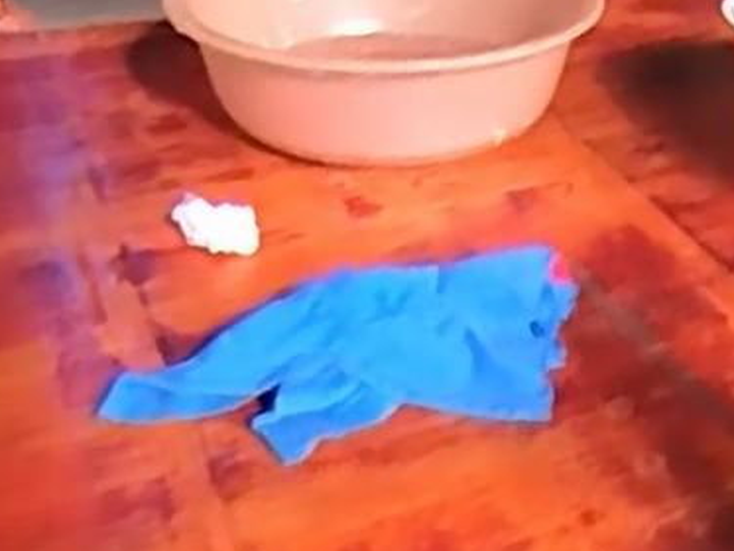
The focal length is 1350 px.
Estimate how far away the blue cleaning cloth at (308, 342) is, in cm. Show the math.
Edge pixels: (98, 403), (562, 324)
Real size ~ 25.8 cm
Size in the image = sqrt((562 - 98)**2 + (403 - 324)**2) = 471 px
Distance from the camera = focal length * real size / size in the image = 1350 * 25.8 / 471 = 73.9 cm
